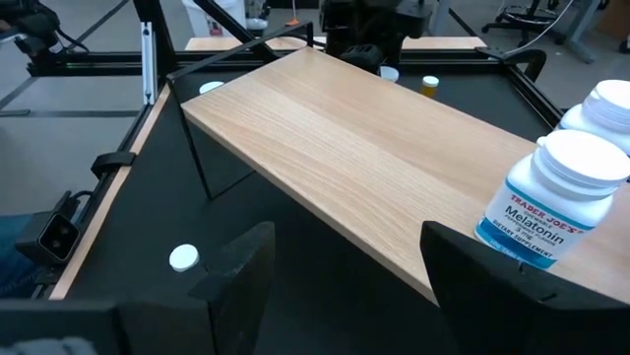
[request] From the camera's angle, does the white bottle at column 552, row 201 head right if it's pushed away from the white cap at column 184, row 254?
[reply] yes
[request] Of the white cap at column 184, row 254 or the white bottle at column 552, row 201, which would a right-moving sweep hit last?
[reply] the white bottle
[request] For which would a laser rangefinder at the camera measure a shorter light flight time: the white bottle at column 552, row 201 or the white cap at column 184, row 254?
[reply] the white bottle
